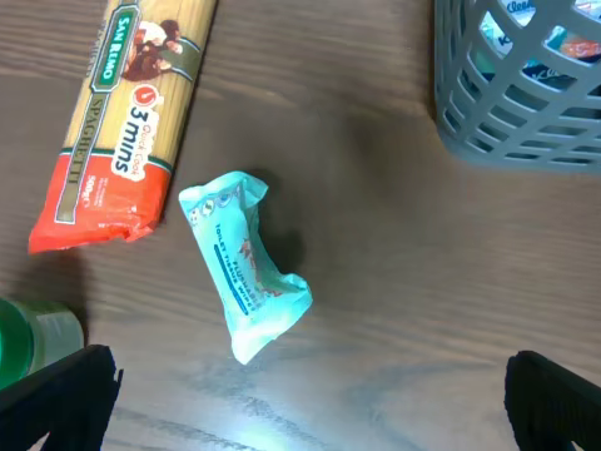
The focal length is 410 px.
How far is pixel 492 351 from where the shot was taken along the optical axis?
11.27 inches

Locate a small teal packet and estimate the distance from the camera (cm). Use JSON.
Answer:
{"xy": [246, 266], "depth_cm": 24.8}

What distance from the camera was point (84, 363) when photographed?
86 mm

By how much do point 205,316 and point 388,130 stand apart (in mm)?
203

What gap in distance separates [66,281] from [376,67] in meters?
0.30

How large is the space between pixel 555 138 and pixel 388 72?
15.6cm

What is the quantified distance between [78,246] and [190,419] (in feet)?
0.51

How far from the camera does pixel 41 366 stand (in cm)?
24.4

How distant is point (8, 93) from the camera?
1.142 ft

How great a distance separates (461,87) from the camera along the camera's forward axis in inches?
9.31

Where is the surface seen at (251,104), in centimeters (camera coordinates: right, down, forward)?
(-4.1, -10.0, 33.8)

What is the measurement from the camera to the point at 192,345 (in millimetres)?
294

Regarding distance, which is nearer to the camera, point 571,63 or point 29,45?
point 571,63

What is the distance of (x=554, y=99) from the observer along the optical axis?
18.8 cm

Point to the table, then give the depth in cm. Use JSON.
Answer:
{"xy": [313, 420], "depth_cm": 28.0}

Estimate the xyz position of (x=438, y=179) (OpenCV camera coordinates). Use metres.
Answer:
(0.109, -0.036, 0.318)

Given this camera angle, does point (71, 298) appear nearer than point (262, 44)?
Yes

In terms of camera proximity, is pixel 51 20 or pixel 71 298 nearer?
pixel 71 298

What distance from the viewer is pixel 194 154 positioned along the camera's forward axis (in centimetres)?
32.9
